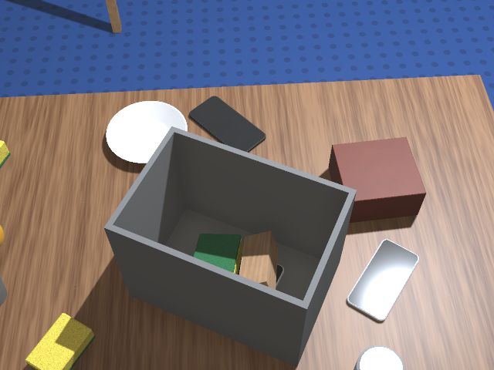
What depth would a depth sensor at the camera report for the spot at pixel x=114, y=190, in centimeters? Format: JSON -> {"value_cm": 116.6}
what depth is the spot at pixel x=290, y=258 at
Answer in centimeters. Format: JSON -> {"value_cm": 107.6}
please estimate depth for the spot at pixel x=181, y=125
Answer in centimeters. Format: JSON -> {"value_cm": 123.2}
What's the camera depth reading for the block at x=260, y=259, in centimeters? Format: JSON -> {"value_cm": 98.0}
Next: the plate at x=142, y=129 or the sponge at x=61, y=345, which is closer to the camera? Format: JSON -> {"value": "sponge"}
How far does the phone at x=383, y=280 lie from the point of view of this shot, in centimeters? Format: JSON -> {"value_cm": 104.6}
